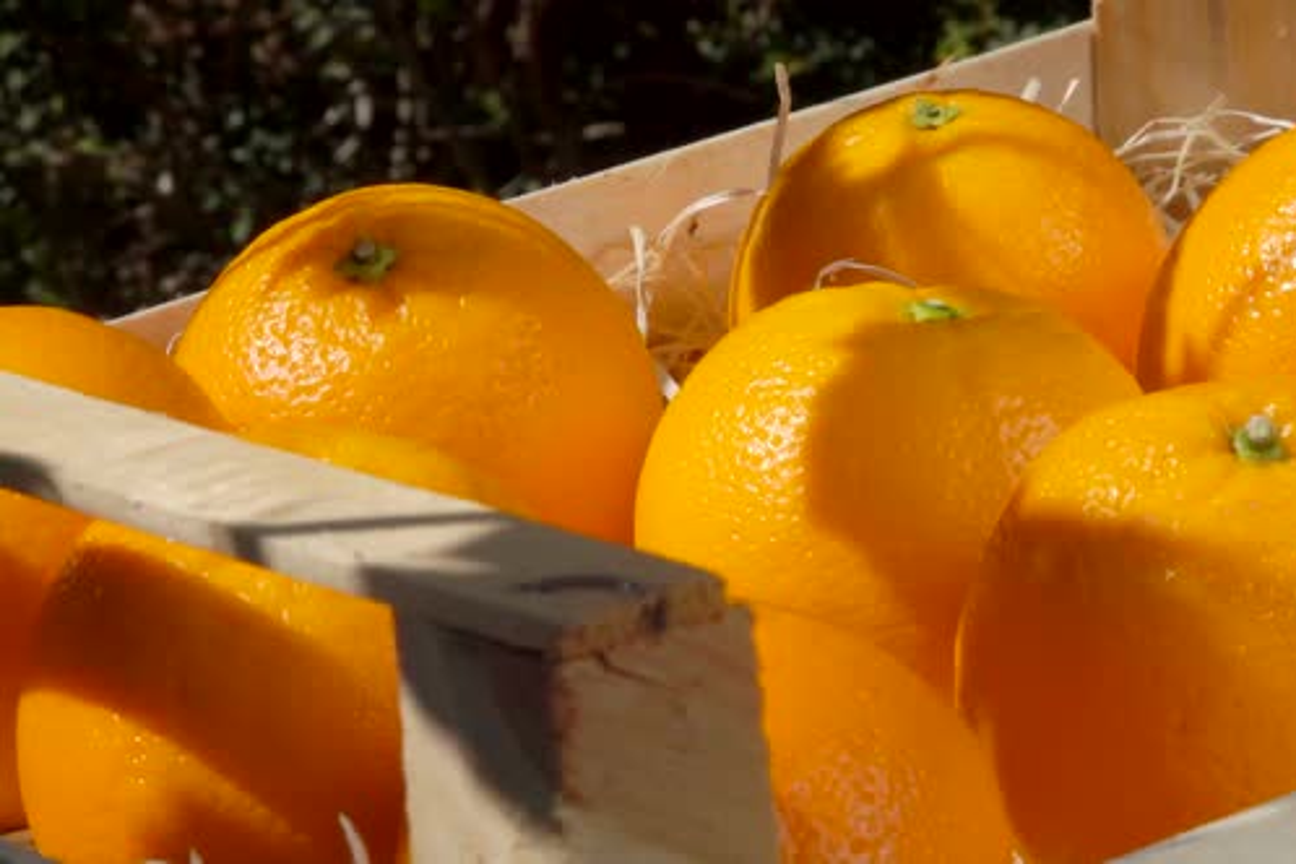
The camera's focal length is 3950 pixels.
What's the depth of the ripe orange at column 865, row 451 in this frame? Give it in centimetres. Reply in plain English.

60.7 cm, roughly.

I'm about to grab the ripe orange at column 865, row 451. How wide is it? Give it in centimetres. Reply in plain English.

Best guess: 7.7 cm.

